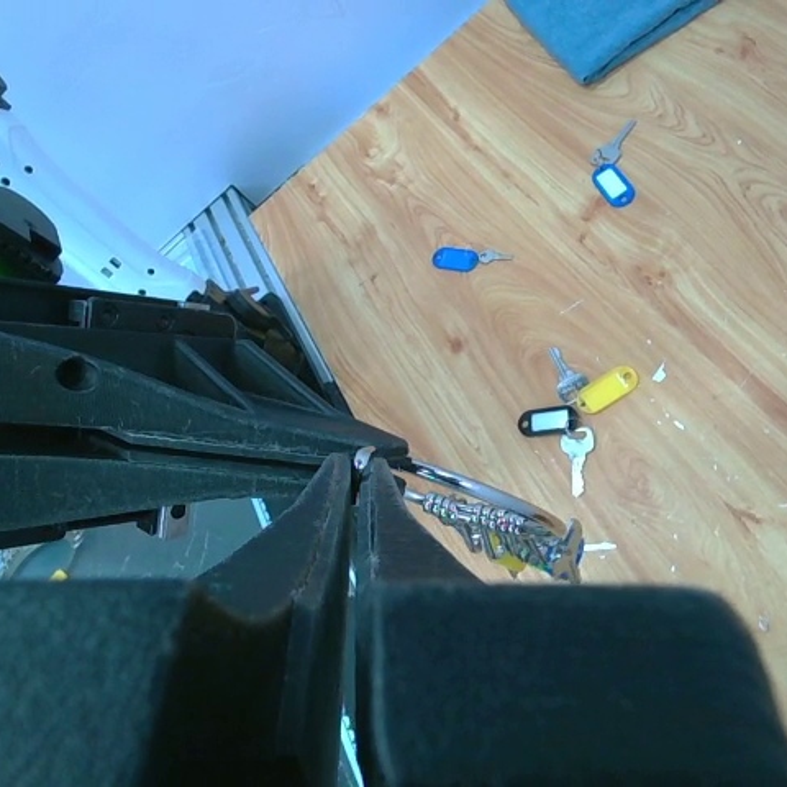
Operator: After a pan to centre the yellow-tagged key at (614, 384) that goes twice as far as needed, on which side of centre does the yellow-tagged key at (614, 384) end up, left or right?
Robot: Left
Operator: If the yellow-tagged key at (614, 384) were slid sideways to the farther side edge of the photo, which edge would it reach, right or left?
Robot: Left
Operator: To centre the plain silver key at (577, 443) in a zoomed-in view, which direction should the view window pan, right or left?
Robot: Right
